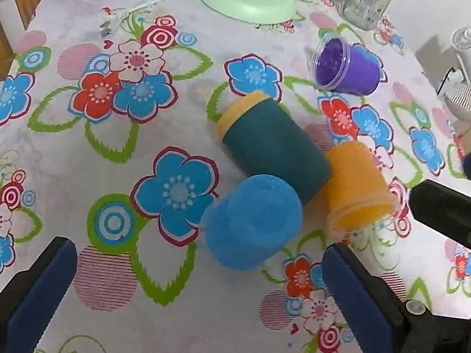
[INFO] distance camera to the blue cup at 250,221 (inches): 7
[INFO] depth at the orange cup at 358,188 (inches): 9
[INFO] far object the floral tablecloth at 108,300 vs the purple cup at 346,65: purple cup
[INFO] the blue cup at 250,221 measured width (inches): 2
